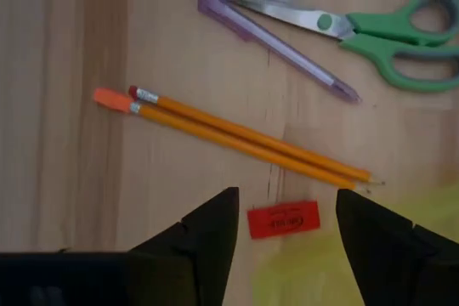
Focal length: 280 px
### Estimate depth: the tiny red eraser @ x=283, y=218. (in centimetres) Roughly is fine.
20 cm

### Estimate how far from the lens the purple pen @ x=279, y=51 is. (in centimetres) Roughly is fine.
20 cm

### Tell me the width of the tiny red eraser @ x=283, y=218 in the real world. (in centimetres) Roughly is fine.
2 cm

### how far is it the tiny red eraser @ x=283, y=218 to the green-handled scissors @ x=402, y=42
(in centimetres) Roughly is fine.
16 cm

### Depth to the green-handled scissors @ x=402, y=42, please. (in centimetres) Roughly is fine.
21 cm

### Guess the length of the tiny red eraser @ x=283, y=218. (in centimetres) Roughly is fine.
5 cm

